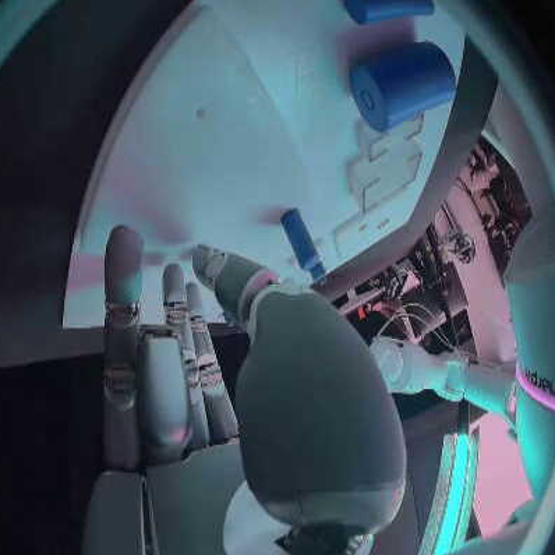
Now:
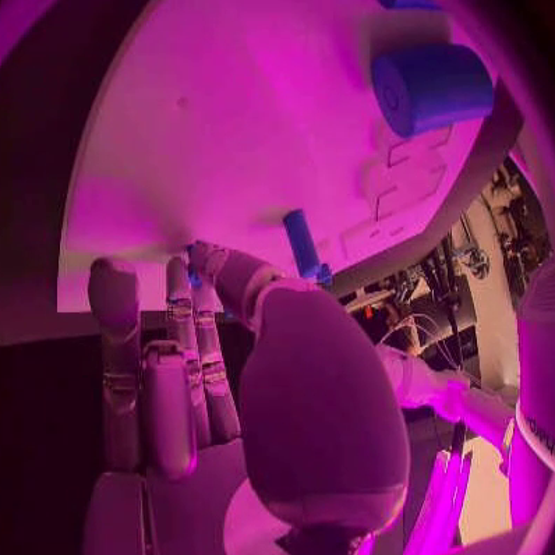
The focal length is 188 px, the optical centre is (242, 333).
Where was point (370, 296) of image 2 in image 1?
[361, 297]
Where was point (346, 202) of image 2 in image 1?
[335, 199]
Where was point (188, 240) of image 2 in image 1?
[191, 245]
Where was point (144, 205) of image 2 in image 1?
[153, 210]
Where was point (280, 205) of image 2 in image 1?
[277, 206]
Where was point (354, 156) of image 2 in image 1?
[340, 155]
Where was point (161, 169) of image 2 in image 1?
[170, 174]
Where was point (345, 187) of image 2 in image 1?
[333, 185]
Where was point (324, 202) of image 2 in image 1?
[315, 201]
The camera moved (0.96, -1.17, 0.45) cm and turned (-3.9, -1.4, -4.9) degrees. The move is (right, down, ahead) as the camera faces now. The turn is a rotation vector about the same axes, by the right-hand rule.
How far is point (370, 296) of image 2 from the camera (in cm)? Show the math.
Same point in image 1: (361, 297)
Lens distortion: too large to triangulate
Depth by eye ~ 141.8 cm
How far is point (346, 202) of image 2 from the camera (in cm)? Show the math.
Same point in image 1: (335, 199)
Lens distortion: too large to triangulate
Depth by eye ~ 13.8 cm
